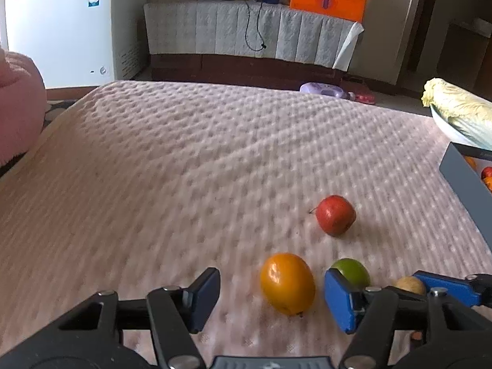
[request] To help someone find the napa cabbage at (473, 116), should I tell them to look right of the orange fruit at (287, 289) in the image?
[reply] yes
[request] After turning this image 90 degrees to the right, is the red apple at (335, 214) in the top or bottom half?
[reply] bottom
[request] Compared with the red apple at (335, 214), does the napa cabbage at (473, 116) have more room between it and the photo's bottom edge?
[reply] yes
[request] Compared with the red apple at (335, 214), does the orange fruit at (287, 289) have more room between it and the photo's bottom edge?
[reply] no
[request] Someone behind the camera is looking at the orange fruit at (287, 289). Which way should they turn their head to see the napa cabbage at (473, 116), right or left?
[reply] right
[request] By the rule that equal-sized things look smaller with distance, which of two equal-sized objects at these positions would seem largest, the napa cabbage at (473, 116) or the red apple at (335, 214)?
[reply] the red apple
